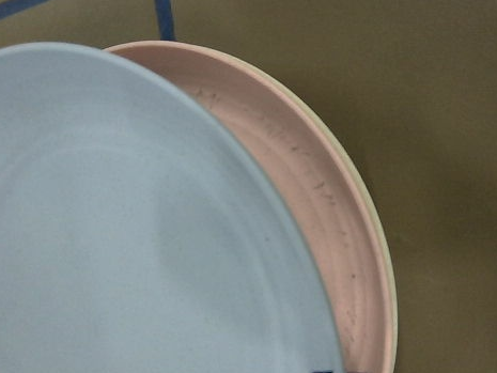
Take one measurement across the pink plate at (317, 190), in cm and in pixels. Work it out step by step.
True size ~ 15.0 cm
Edges: (183, 43), (397, 329)
Apparent size = sqrt((397 - 183)**2 + (329 - 43)**2) = 357 px
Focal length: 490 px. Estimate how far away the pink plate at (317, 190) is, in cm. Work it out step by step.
Distance from the camera = focal length * true size / apparent size = 490 * 15.0 / 357 = 20.6 cm
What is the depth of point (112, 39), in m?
0.278
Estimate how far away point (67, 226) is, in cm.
21.0
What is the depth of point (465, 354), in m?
0.208
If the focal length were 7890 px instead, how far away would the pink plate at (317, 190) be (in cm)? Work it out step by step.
Distance from the camera = focal length * true size / apparent size = 7890 * 15.0 / 357 = 331.5 cm
